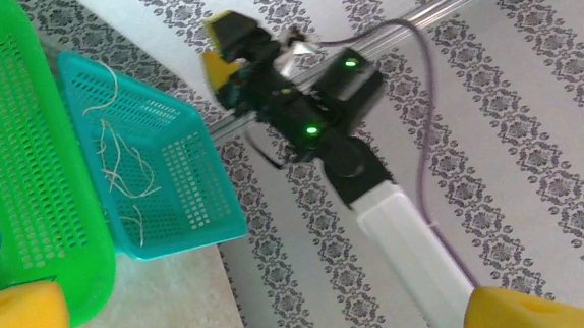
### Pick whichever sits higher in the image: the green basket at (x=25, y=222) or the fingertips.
the green basket at (x=25, y=222)

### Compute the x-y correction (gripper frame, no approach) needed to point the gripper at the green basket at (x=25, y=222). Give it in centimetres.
left: 23.7 centimeters and down: 15.8 centimeters

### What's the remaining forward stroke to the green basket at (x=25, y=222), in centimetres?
around 25.6 centimeters

